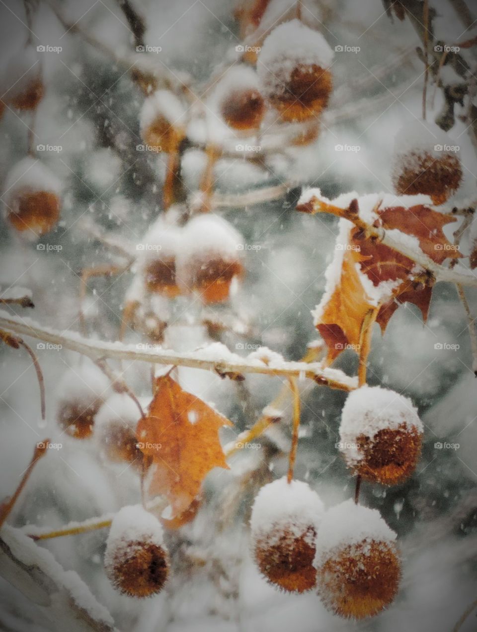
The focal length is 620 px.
Can you measure the orange autumn leaf located at (381, 271) to the drooping stem located at (294, 426)? No need to be exact. Tell me briefly.
That's roughly 6 cm.

How far does the camera sit from the orange autumn leaf located at (381, 271)? No need to be exact. Tell me briefly.
It's roughly 22 cm from the lens.

How far away does the drooping stem located at (294, 426) sit from the point where this was shot? No need to be exact. Tell me briefly.
It's 21 cm away.

Need depth of the point at (256, 227) from the camera. No need to be exact. Tell me briefly.
Looks like 23 cm.

Which of the two, the point at (289, 131) or the snow-capped seed ball located at (356, 562), is further from the camera? Tell me briefly.
I think the point at (289, 131).

Checking: how far is the point at (189, 223) from my camera right now? No need to be exact. Tell me briefly.
Looks like 23 cm.

Quick check: how far is the snow-capped seed ball located at (356, 562) from the point at (289, 131)? No need to be exact. Tell me briefly.
They're about 15 cm apart.

